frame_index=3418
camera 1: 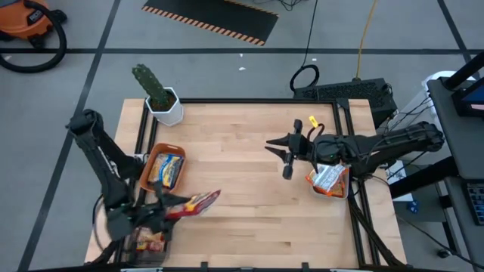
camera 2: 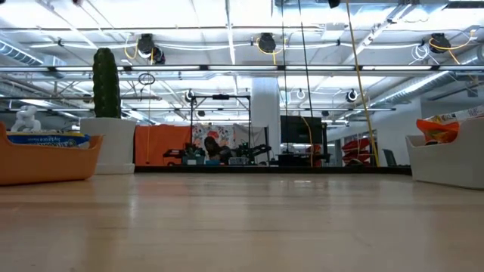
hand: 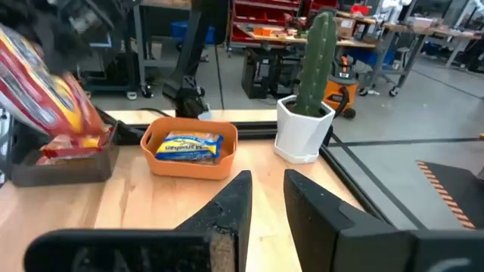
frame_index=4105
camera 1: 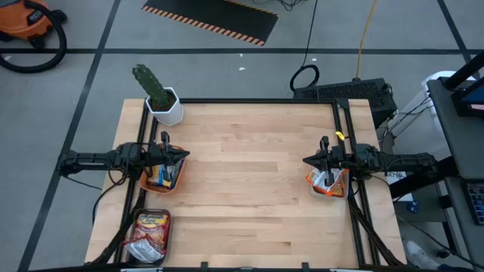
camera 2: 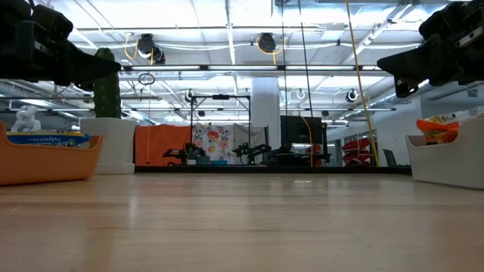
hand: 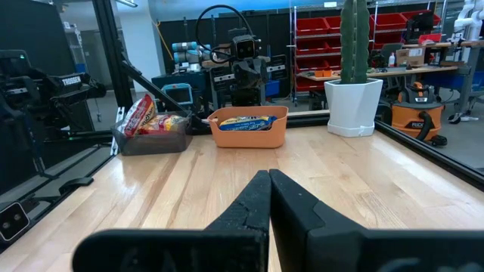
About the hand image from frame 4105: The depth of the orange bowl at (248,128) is sixty-one centimetres.
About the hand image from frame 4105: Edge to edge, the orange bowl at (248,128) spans nineteen centimetres.
